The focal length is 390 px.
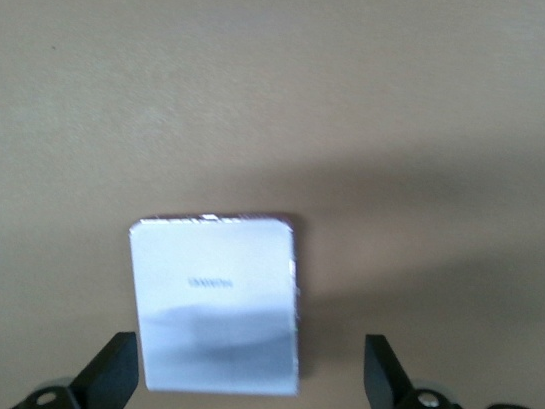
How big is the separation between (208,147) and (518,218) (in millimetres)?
150

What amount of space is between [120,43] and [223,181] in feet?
0.263

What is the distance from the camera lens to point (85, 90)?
0.608 ft

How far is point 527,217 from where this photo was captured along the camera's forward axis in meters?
0.177

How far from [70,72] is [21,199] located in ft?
0.225

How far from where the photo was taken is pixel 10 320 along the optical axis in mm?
206

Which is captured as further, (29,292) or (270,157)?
(29,292)

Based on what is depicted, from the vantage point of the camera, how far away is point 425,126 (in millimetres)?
175

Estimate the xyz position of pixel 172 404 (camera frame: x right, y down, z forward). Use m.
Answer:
(-0.053, 0.107, 0.206)

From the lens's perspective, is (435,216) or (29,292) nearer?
(435,216)

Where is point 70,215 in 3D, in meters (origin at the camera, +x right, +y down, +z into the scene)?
(-0.101, 0.006, 0.195)

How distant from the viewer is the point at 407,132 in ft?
0.578

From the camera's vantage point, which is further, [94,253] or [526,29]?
[94,253]

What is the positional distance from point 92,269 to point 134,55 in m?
0.108

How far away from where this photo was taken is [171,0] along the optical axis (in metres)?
0.176

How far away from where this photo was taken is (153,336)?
7.22 inches

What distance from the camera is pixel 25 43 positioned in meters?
0.184
